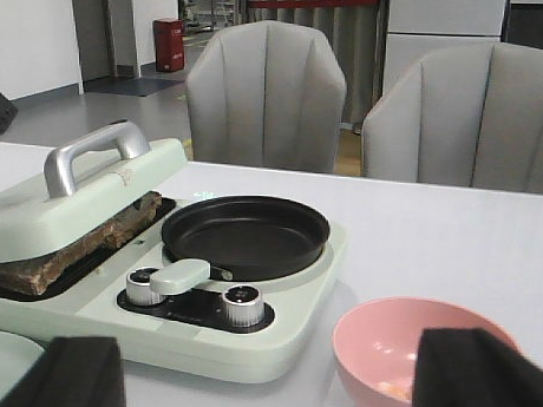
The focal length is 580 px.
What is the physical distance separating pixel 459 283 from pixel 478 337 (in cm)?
55.4

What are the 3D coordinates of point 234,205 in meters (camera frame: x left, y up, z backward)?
(0.040, -0.003, -0.629)

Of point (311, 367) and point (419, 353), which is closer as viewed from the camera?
point (419, 353)

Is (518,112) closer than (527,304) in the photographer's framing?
No

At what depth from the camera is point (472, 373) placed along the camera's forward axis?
0.09 metres

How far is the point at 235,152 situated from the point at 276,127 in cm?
15.4

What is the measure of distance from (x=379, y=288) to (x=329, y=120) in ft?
3.87

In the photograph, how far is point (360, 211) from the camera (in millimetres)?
807

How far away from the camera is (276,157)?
1.89m

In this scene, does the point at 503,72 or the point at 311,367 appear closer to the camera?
the point at 311,367

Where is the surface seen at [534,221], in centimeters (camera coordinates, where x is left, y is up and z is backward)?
(-34.5, -2.4, -77.9)

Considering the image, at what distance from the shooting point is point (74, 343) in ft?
0.33

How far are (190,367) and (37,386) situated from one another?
36.3 centimetres

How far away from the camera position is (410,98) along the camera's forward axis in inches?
51.43

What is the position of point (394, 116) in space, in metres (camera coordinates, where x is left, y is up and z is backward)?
(-0.271, 0.192, -1.294)

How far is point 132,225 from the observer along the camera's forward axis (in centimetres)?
59.0

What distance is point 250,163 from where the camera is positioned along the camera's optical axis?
189.3 cm

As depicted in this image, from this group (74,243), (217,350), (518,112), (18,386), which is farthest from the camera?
(518,112)

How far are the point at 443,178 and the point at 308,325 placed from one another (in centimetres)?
96.9

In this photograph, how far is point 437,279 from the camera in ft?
2.07

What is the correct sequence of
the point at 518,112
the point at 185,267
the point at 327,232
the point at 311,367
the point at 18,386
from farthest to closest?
the point at 518,112, the point at 327,232, the point at 311,367, the point at 185,267, the point at 18,386

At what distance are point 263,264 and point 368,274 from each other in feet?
0.61

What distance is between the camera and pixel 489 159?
4.266 feet
